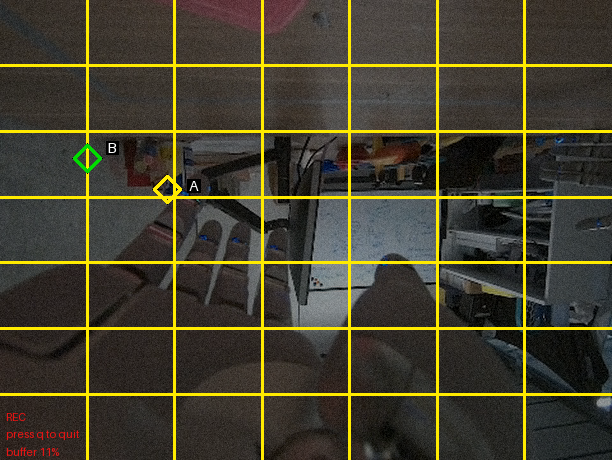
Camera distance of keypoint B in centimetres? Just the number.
72.8
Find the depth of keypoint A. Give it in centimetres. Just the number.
93.3
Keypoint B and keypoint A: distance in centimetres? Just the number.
24.4
